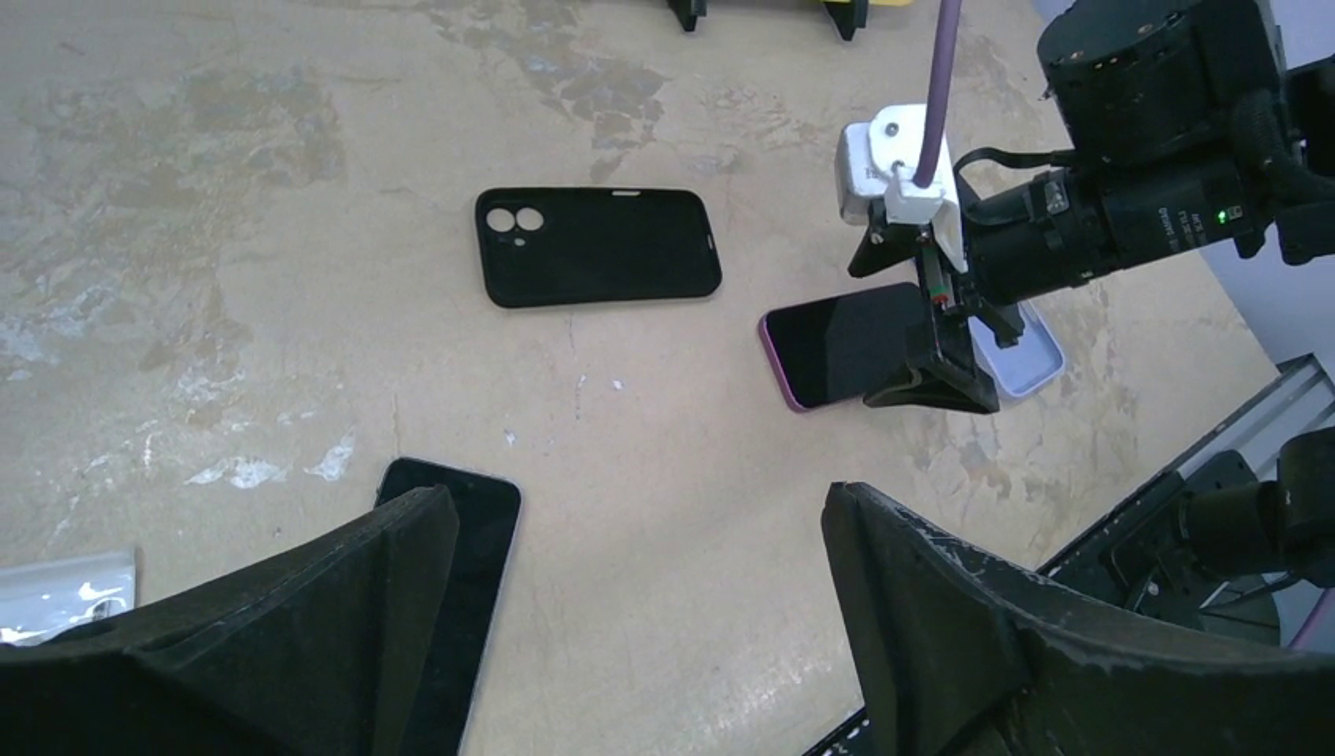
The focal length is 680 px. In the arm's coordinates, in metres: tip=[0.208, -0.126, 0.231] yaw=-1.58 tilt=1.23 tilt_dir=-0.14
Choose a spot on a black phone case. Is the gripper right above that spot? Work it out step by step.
Black phone case: at (619, 248)
Going straight down, the gripper lands at: (511, 586)
Gap right in the picture ≈ 0.048 m
Gap up in the picture ≈ 0.206 m
Picture right, in the arm's axes = (cos(yaw), sin(yaw)) = (cos(-1.58), sin(-1.58)) = (-0.009, -1.000)
Picture up, in the arm's axes = (-sin(yaw), cos(yaw)) = (1.000, -0.009)
Move = gap right × picture right + gap up × picture up = 0.048 × (-0.009, -1.000) + 0.206 × (1.000, -0.009) = (0.206, -0.050) m
New position = tip + move = (0.208, -0.126) + (0.206, -0.050) = (0.414, -0.176) m
Distance to move = √(0.206² + (-0.050)²) = 0.212 m
Lined up (within 0.02 m)? 0.212 ≥ 0.02, so no
